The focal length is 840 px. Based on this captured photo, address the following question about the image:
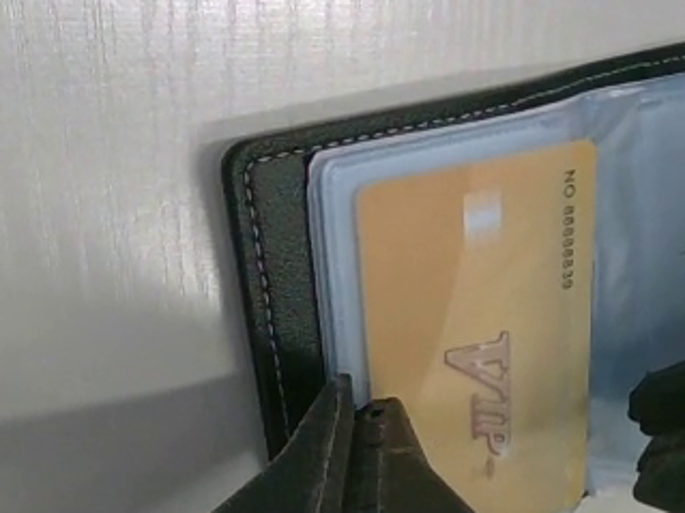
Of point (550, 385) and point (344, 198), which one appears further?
point (550, 385)

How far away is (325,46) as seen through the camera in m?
0.14

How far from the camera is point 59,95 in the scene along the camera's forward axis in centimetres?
12.3

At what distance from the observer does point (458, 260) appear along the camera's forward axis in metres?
0.15

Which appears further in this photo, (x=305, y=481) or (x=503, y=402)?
(x=503, y=402)

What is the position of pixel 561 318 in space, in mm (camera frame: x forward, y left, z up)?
(170, -45, -13)

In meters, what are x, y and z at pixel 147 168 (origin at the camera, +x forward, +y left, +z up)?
(0.131, 0.029, 0.013)

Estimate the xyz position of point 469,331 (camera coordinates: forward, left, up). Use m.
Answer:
(0.159, -0.024, -0.014)

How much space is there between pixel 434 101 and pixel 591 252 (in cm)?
4.6

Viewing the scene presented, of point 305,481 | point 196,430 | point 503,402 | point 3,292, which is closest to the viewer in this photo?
point 305,481

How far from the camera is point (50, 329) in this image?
12.8 centimetres

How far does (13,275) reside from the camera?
12.4 cm

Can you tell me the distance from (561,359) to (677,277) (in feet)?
0.12

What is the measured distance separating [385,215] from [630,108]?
0.06m

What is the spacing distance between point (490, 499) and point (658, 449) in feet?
0.12

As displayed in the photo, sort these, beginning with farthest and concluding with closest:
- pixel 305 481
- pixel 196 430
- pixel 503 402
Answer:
pixel 503 402 > pixel 196 430 > pixel 305 481

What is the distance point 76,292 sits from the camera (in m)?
0.13

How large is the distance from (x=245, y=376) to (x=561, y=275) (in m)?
0.07

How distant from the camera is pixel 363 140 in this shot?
145 mm

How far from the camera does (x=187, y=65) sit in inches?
5.16

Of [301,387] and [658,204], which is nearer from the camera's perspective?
[301,387]

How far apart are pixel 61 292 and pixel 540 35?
0.334 feet

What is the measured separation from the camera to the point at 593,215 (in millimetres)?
168
